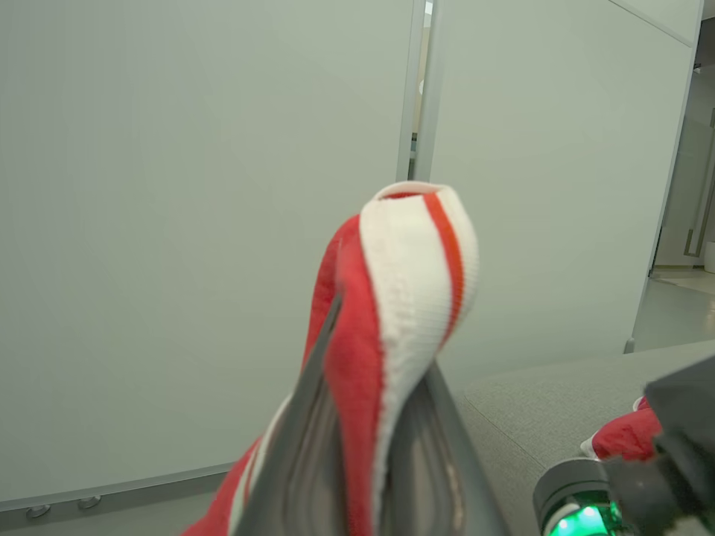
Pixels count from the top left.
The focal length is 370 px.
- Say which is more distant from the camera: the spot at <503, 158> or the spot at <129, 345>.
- the spot at <503, 158>
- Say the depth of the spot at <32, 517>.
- 667 mm
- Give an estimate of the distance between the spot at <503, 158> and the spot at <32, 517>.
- 1242 mm
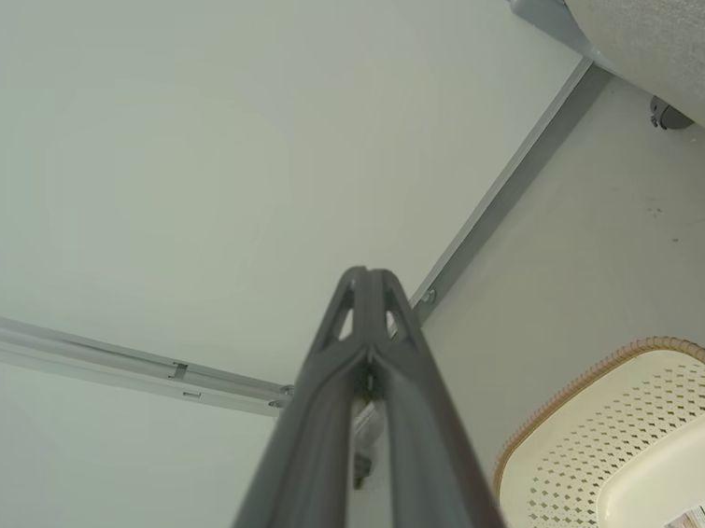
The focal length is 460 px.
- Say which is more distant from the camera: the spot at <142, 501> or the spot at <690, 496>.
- the spot at <142, 501>
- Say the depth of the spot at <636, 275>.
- 600 mm
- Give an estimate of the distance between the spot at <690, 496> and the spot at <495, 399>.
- 336 mm
